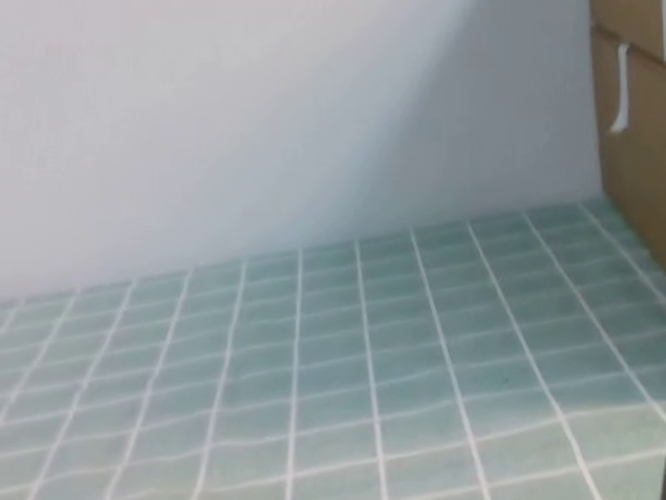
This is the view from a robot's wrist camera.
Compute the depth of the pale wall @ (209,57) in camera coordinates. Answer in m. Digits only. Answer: 0.740
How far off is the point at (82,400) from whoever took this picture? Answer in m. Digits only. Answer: 0.611
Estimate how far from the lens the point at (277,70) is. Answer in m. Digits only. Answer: 0.744
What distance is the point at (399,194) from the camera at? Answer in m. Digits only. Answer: 0.782
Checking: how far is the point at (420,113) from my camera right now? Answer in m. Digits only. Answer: 0.757
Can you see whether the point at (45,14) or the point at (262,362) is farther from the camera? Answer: point at (45,14)
